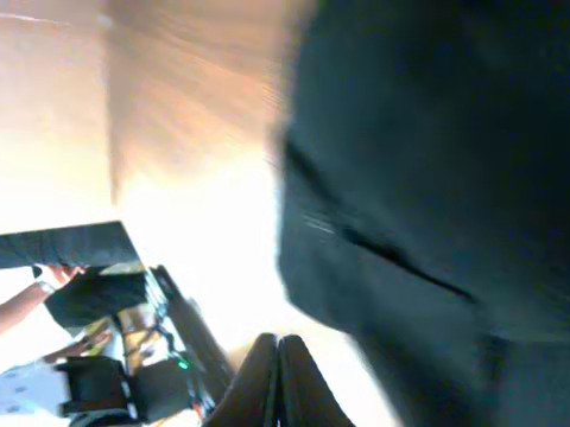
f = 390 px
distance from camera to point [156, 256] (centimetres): 61.6
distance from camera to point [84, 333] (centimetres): 172.2
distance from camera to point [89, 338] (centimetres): 178.5
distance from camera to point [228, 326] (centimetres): 41.3
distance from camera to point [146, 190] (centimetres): 61.7
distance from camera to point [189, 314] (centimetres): 50.1
